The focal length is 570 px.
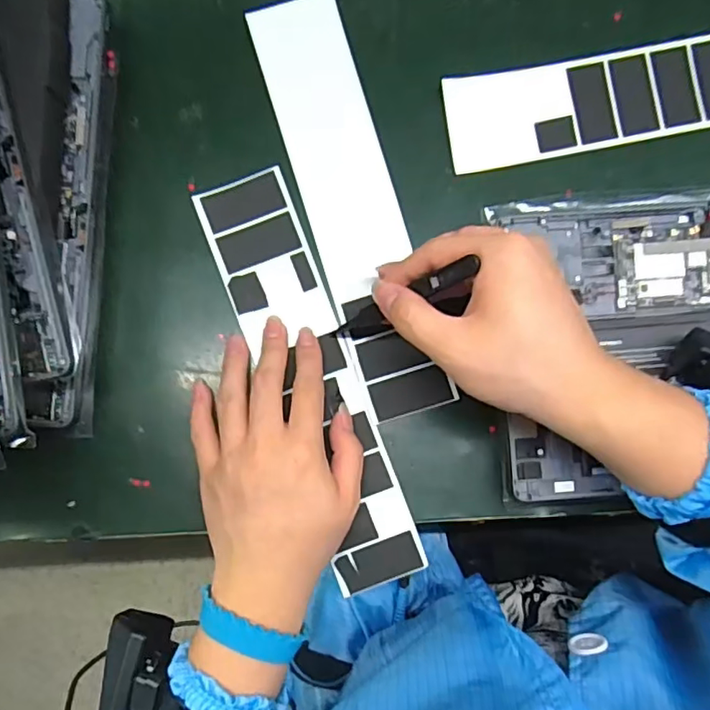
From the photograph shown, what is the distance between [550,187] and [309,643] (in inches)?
15.79

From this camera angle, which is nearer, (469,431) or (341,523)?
(341,523)

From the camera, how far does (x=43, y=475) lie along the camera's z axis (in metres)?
0.349

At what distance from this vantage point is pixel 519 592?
38.2 cm

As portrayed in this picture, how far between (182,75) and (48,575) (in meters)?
1.012

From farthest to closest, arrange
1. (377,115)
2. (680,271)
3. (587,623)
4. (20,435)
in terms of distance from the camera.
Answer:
(377,115) → (680,271) → (587,623) → (20,435)

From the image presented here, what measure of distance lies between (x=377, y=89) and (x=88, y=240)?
20.0 centimetres

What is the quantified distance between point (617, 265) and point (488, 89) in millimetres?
138

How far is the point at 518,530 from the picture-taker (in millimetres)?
508

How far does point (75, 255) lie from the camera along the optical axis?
341 millimetres

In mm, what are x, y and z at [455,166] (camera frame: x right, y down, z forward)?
(63, -115, 377)

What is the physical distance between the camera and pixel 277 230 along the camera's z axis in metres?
0.373

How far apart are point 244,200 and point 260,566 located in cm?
22.5

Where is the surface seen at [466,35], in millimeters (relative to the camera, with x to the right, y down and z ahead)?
(71, -199, 394)

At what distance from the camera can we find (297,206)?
37.3cm

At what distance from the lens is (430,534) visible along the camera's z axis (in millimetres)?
490

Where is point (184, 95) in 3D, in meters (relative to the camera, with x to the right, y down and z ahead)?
(-0.108, -0.161, 0.385)

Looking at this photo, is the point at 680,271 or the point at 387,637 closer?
the point at 680,271

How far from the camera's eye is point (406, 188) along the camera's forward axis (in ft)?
1.232

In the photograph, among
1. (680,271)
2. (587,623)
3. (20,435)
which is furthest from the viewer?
(680,271)

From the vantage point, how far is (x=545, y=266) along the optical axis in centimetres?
27.5

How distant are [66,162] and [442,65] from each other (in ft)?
0.786
